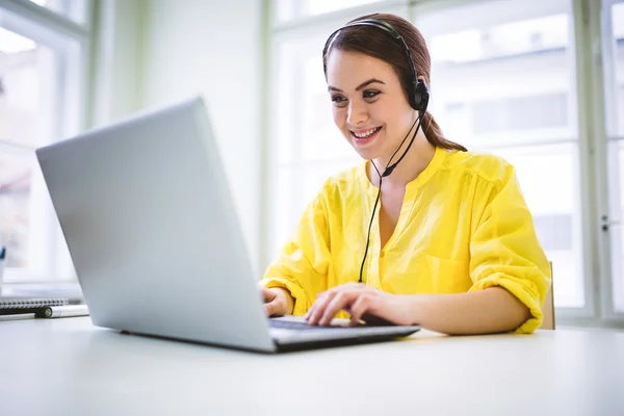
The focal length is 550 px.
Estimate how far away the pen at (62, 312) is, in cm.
106.3
